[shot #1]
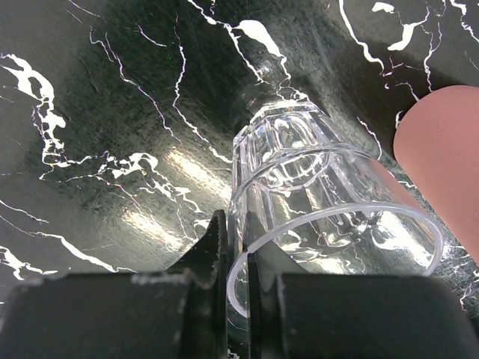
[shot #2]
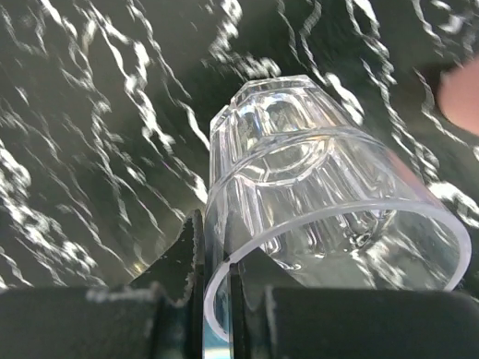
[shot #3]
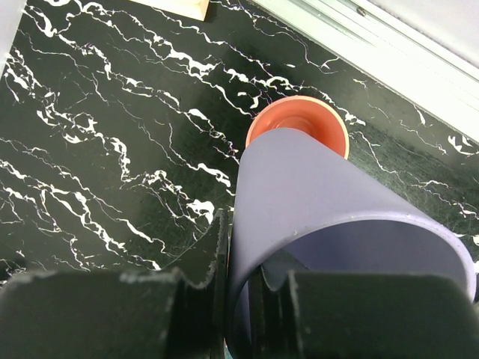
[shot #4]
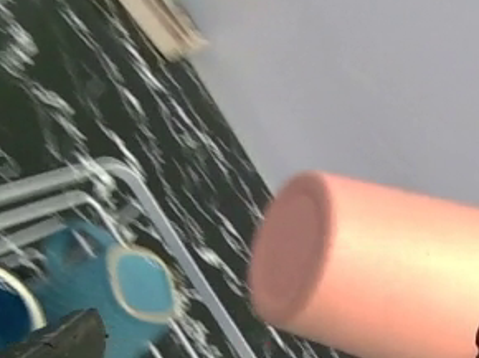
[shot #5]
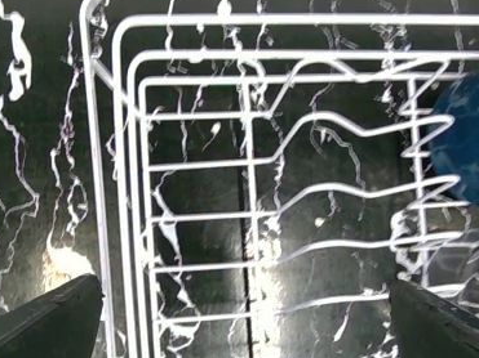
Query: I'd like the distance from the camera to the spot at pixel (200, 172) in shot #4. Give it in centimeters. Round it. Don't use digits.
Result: seventy-three centimetres
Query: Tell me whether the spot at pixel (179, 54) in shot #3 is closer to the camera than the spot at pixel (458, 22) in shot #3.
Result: no
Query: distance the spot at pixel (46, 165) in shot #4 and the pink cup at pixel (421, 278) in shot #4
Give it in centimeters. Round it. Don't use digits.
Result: forty-one centimetres
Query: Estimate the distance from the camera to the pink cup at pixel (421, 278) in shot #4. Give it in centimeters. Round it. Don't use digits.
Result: twenty-three centimetres
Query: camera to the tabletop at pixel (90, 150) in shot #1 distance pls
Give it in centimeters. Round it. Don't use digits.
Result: eighteen centimetres
